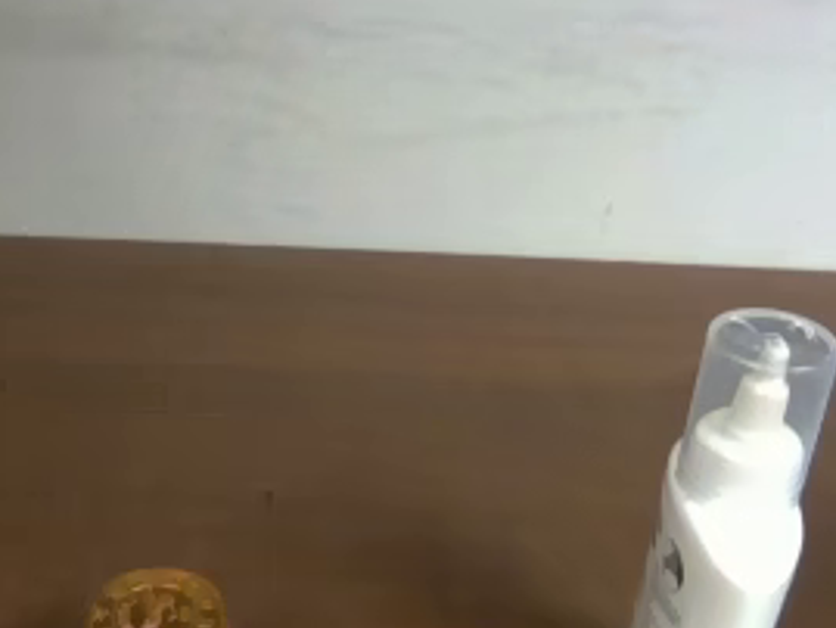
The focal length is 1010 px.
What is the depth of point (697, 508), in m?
0.243
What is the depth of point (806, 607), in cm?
36.4
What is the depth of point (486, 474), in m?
0.429
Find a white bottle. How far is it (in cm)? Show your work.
Position in the image: (716, 586)
Opposite edges: (654, 543), (793, 576)
Apparent span = sqrt((793 - 654)^2 + (576 - 543)^2) = 143 px
Actual span ≈ 3.3 cm
Depth = focal length * actual span / apparent span = 1010 * 3.3 / 143 = 23.3 cm
